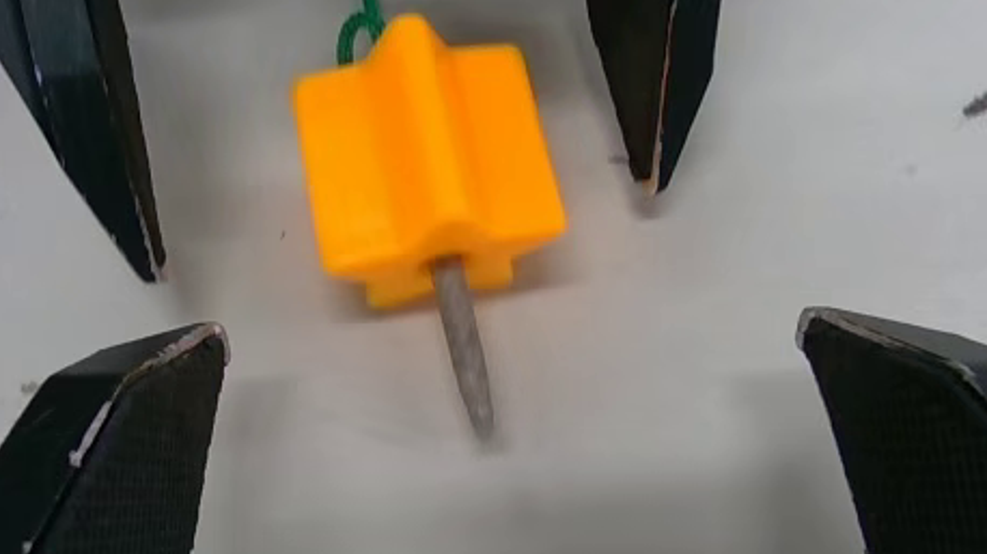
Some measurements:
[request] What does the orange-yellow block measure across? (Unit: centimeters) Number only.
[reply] 3.2
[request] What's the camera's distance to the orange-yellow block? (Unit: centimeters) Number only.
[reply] 10.8
